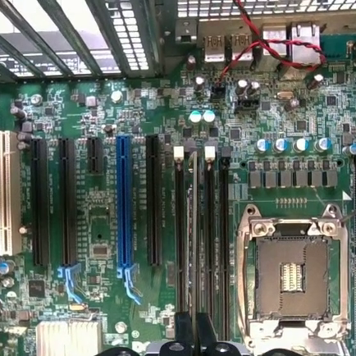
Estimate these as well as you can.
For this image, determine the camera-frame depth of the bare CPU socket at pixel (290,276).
22.5 cm, roughly.

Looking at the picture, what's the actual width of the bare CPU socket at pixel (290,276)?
Best guess: 4.9 cm.

